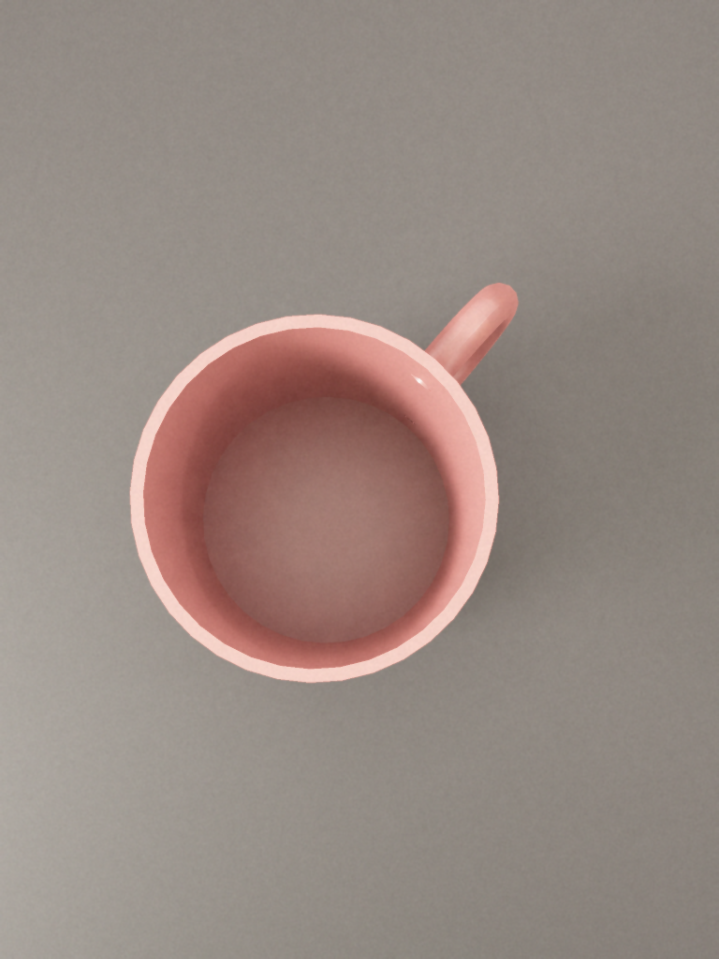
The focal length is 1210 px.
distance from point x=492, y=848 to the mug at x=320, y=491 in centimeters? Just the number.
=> 12.7
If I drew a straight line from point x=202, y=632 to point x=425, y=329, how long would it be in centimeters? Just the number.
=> 15.9
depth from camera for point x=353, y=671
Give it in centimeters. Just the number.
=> 27.7
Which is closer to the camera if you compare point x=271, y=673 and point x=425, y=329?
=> point x=271, y=673
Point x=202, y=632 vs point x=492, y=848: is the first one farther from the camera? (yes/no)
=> No.
